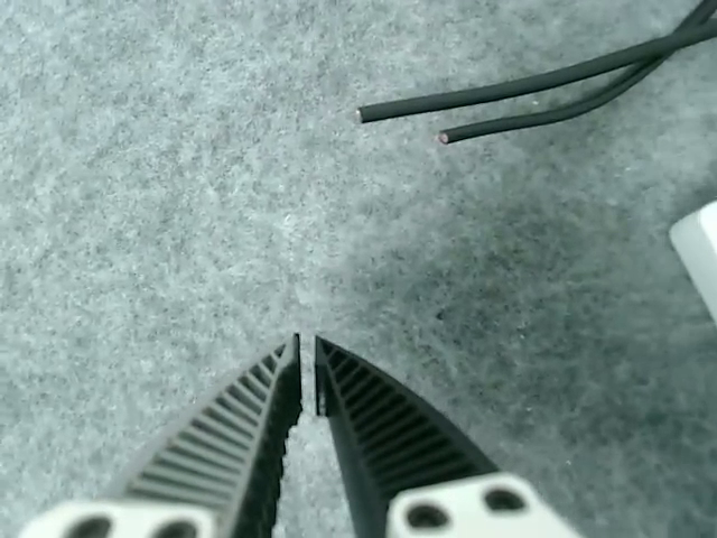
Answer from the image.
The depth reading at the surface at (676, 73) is 0.121 m.
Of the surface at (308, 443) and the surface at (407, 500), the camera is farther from the surface at (308, 443).
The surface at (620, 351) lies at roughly 0.122 m from the camera.
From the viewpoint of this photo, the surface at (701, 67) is 0.120 m away.
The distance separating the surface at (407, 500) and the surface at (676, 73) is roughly 0.116 m.
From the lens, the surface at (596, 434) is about 0.123 m away.
